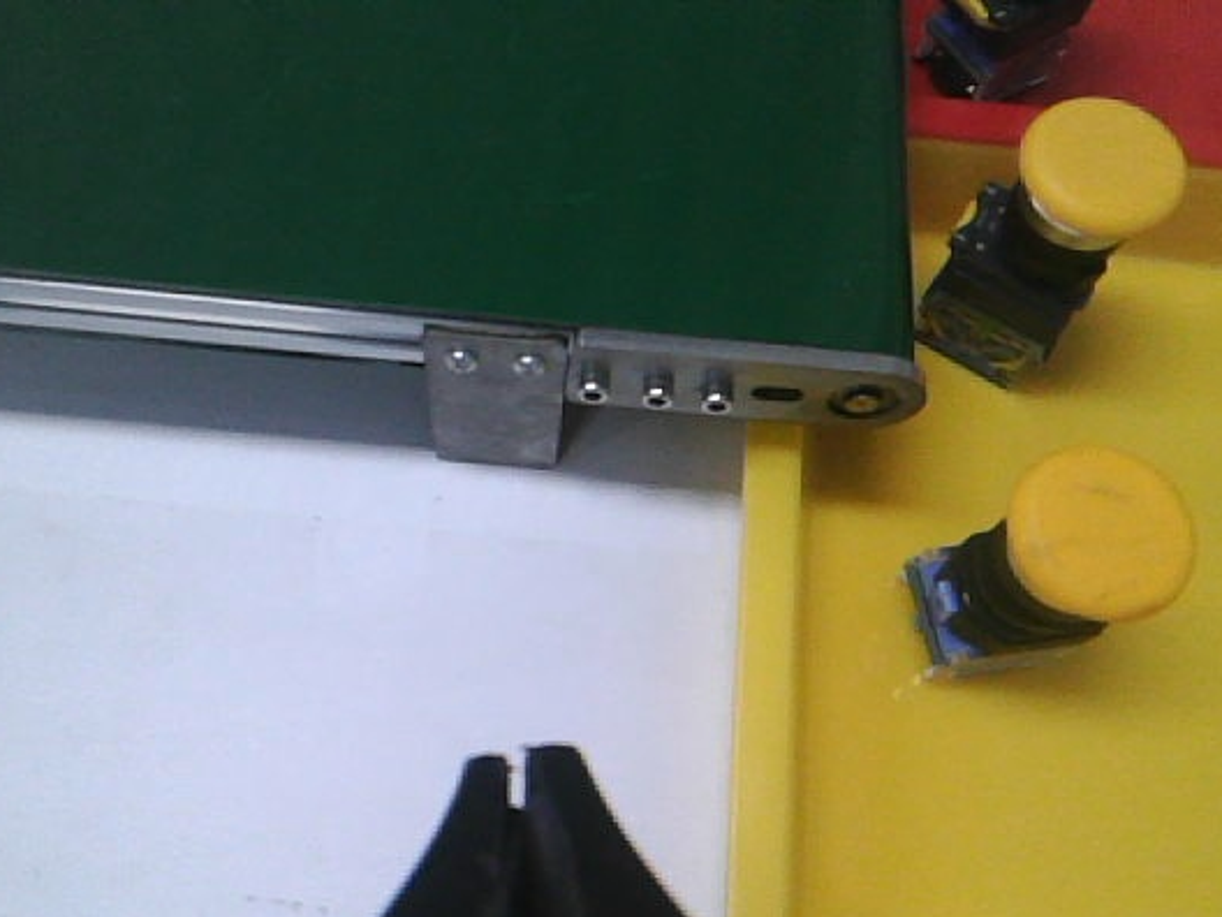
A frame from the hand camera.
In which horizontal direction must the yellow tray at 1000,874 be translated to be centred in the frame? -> Left
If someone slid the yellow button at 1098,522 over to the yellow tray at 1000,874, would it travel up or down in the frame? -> Down
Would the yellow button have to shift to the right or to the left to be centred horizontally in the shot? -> Left
